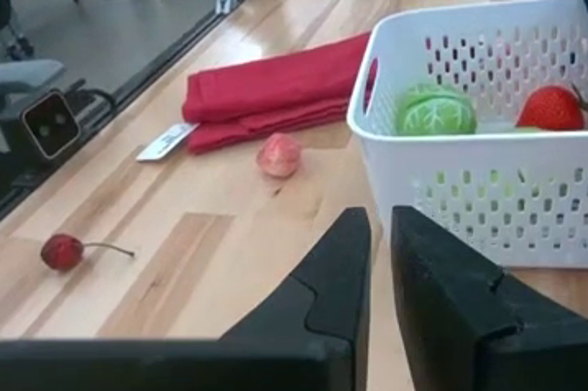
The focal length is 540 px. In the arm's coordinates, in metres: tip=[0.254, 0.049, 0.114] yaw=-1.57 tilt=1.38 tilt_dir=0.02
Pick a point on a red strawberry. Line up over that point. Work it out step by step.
Red strawberry: at (554, 105)
Where the gripper would land: below the image
Gap right in the image ≈ 0.111 m
Gap up in the image ≈ 0.190 m
Image right, in the arm's axes = (cos(yaw), sin(yaw)) = (cos(-1.57), sin(-1.57)) = (0.001, -1.000)
Image up, in the arm's axes = (-sin(yaw), cos(yaw)) = (1.000, 0.001)
Move = gap right · image right + gap up · image up = 0.111 · (0.001, -1.000) + 0.190 · (1.000, 0.001) = (0.190, -0.111) m
Target = tip + move = (0.254, 0.049) + (0.190, -0.111) = (0.444, -0.062) m
Length of the move = √(0.190² + (-0.111)²) = 0.220 m
Lined up to begin with (within 0.02 m)? 0.220 ≥ 0.02, so no
